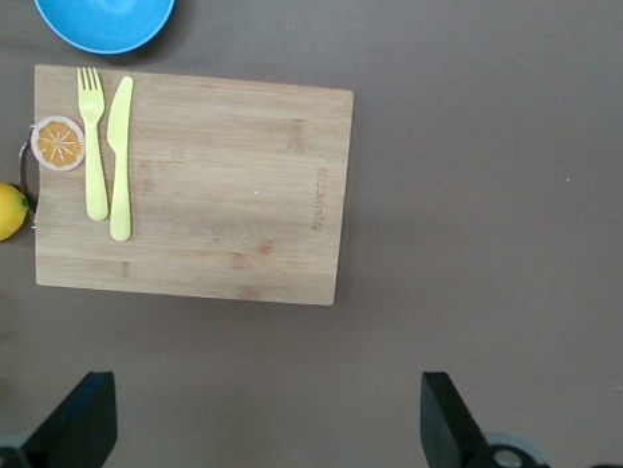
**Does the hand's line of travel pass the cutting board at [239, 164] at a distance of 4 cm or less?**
no

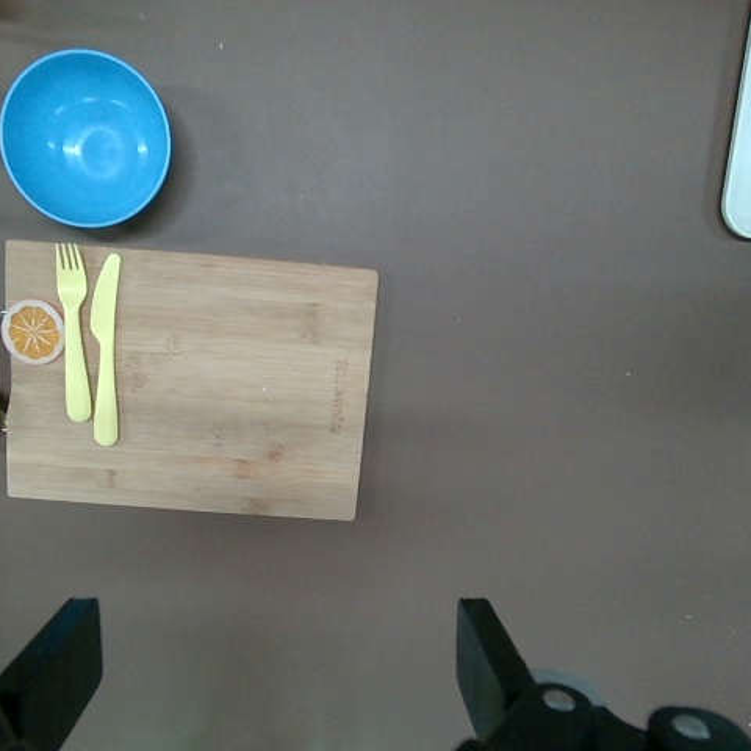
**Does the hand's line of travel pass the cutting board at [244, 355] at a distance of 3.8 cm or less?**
no

